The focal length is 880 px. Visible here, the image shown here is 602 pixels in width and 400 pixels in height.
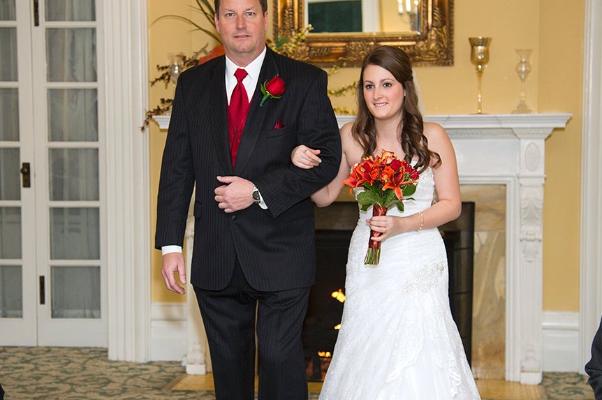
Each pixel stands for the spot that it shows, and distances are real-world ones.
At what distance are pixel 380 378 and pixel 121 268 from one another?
3084mm

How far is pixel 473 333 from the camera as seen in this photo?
213 inches

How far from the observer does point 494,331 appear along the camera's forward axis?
5.40m

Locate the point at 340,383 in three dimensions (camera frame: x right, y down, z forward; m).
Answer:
(0.14, 0.67, 3.21)

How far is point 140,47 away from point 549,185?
2.74m

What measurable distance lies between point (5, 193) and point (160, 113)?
148cm

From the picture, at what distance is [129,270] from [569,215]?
9.31 ft

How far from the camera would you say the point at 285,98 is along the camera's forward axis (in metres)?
3.28

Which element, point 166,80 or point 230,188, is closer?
point 230,188

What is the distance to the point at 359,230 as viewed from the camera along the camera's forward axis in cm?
353

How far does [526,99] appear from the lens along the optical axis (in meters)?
5.42

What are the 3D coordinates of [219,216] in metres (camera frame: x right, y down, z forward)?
(-0.30, 0.06, 3.25)

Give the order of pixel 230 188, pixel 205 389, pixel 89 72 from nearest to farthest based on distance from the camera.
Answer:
pixel 230 188 < pixel 205 389 < pixel 89 72

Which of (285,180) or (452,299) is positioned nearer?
(285,180)

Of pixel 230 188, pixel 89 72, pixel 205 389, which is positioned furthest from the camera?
pixel 89 72

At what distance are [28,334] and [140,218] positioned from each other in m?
1.28

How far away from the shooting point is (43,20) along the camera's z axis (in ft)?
19.9

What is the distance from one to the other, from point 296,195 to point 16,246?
3.66 meters

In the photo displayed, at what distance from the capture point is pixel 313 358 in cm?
545

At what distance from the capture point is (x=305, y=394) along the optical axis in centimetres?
326

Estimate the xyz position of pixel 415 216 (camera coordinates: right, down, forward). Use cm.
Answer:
(43, 6, 333)

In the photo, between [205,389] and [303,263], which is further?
[205,389]

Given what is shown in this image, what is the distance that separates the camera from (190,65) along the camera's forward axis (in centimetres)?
551
